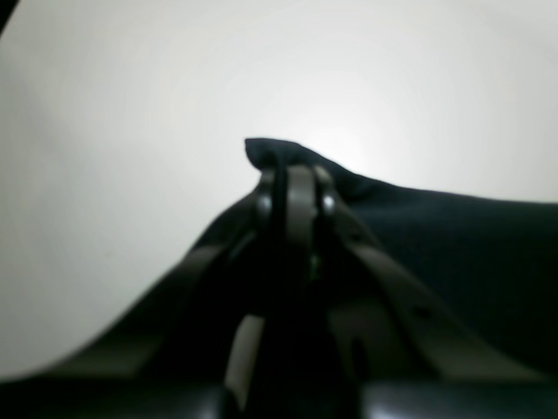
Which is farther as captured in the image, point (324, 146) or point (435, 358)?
point (324, 146)

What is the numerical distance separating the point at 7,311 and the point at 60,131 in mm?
128

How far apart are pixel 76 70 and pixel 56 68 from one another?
18 millimetres

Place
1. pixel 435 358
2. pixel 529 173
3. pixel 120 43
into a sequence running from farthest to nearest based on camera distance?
pixel 120 43, pixel 529 173, pixel 435 358

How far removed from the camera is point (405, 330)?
0.193ft

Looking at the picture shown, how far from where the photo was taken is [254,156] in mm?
214

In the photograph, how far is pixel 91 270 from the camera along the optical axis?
20.5 cm

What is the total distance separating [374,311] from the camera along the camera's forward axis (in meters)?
0.073

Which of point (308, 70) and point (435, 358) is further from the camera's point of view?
point (308, 70)

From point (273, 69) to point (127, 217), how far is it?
0.481 ft

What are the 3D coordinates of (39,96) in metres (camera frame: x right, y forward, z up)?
(-0.186, 0.250, 0.088)

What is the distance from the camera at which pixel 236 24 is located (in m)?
0.249

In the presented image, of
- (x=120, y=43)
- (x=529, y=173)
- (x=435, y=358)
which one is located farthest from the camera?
(x=120, y=43)

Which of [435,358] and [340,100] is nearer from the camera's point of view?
[435,358]

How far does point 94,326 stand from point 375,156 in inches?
8.10

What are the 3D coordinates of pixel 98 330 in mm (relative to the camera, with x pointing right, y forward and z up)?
(-109, 193, -73)

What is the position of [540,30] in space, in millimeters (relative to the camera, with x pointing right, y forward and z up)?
(189, 219, 129)

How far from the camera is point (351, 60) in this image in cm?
22.9

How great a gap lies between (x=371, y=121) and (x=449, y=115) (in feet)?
0.170

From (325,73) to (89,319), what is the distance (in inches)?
8.90

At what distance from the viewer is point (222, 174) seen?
0.705 ft

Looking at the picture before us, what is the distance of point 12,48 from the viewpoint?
268mm

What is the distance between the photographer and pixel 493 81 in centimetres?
21.3
